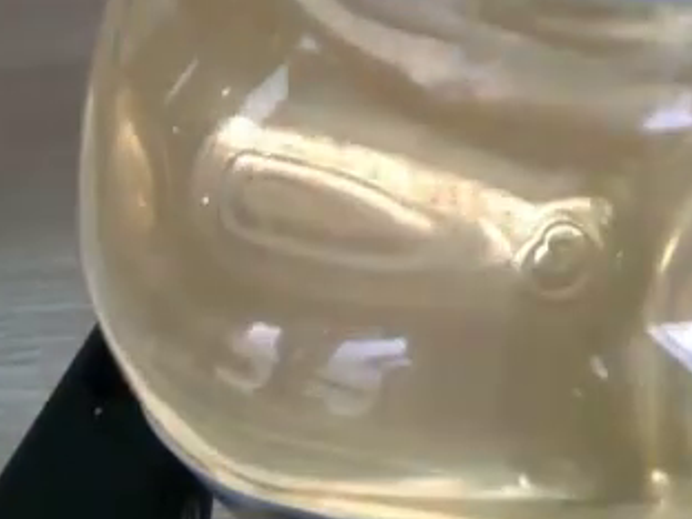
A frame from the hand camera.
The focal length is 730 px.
What is the distance between the camera and the point at (60, 231)?
[A] 18 centimeters
[B] 121 centimeters
[C] 64 centimeters
[D] 34 centimeters

[D]

What depth would a depth sensor at the camera report for the point at (47, 176)?
[A] 5 centimeters
[B] 10 centimeters
[C] 19 centimeters
[D] 35 centimeters

[D]

Find the distance between the point at (32, 256) and the camera.
[A] 16 centimeters
[B] 33 centimeters

[B]

The point at (36, 7) is how far from the camera?
[A] 38 centimeters
[B] 83 centimeters

[A]

In this picture, how far from the camera is the point at (14, 163)?
[A] 35 centimeters
[B] 16 centimeters
[C] 7 centimeters

[A]

